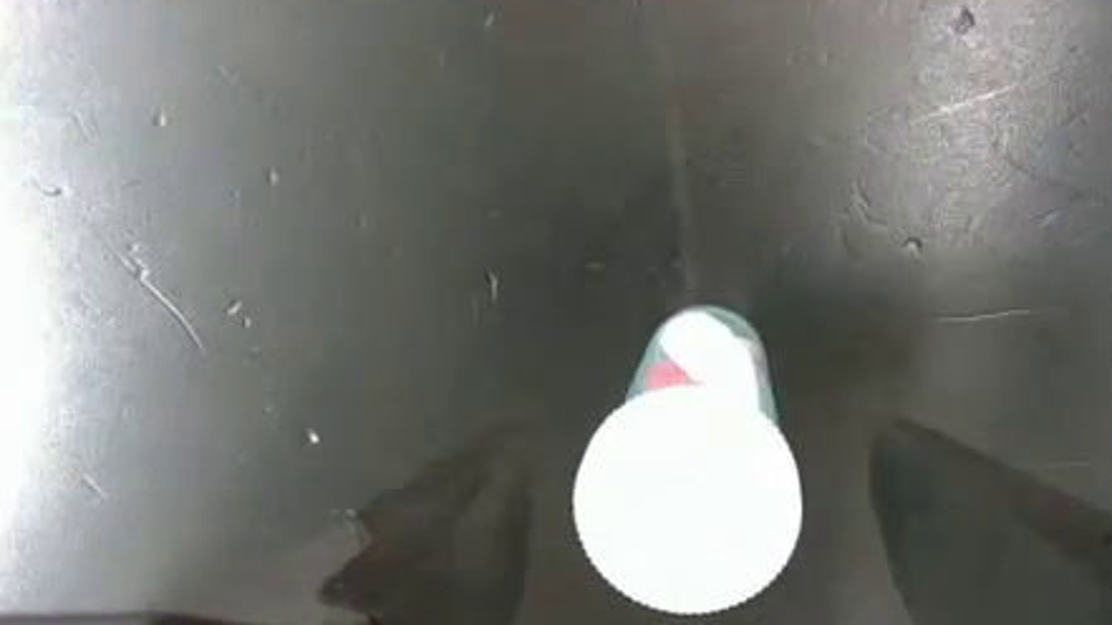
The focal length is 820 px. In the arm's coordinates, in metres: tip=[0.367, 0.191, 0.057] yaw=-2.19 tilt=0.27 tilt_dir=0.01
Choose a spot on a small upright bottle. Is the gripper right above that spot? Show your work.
Small upright bottle: at (687, 505)
Where the gripper would land: (707, 446)
Offset right in the image ≈ -0.002 m
Offset up in the image ≈ -0.005 m
Image right, in the arm's axes = (cos(yaw), sin(yaw)) = (cos(-2.19), sin(-2.19)) = (-0.580, -0.814)
Image up, in the arm's axes = (-sin(yaw), cos(yaw)) = (0.814, -0.580)
Move = offset right × image right + offset up × image up = -0.002 × (-0.580, -0.814) + (-0.005) × (0.814, -0.580) = (-0.003, 0.005) m
Target = tip + move = (0.367, 0.191) + (-0.003, 0.005) = (0.364, 0.196) m
Length of the move = √((-0.003)² + 0.005²) = 0.006 m
Lined up (within 0.02 m)? 0.006 < 0.02, so yes
